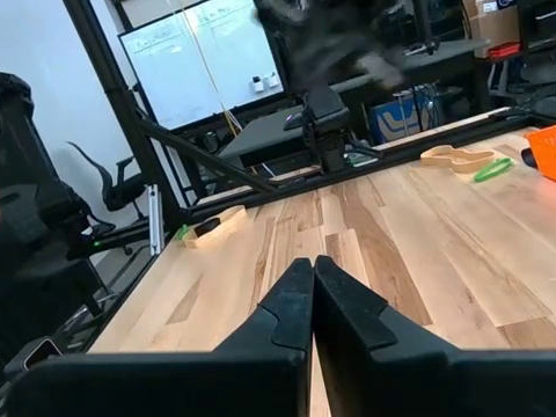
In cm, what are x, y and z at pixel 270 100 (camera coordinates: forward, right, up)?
(330.2, -6.6, 94.4)

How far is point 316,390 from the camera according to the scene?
302 millimetres

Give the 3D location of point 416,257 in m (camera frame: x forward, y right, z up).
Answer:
(0.428, 0.157, -0.056)

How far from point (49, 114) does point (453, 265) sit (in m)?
3.459

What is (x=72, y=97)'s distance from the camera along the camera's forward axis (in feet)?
10.422

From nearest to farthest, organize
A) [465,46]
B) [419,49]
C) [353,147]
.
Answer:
[353,147] < [465,46] < [419,49]

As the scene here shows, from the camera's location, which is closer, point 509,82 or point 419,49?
point 419,49

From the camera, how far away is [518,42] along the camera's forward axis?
2127mm

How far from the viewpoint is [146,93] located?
3.446 metres

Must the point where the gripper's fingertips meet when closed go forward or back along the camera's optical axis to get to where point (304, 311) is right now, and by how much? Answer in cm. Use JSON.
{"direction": "back", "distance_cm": 3.6}

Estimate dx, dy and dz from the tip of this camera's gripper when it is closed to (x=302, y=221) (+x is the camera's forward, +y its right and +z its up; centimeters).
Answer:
(52.2, 3.1, -0.3)

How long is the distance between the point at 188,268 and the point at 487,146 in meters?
0.560

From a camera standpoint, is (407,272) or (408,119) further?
(408,119)

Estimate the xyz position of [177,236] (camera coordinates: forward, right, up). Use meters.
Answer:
(0.774, -0.205, -0.058)

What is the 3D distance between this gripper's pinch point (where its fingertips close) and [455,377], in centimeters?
7.3

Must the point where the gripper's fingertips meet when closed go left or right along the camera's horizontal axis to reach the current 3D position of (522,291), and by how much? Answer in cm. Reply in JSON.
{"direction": "right", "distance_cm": 20.4}

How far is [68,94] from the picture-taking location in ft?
10.374

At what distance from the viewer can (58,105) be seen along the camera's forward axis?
3.106 m

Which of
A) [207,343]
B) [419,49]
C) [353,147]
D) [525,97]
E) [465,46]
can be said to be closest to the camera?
[207,343]

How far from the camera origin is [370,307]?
0.242ft

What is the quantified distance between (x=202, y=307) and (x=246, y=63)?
304.8 cm

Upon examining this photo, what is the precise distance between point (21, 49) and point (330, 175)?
3226 millimetres

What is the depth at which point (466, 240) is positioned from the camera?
427 mm

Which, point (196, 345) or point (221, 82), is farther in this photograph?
point (221, 82)

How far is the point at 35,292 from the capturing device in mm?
2286

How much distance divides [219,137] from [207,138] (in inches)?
4.50

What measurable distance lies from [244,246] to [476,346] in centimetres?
38.9
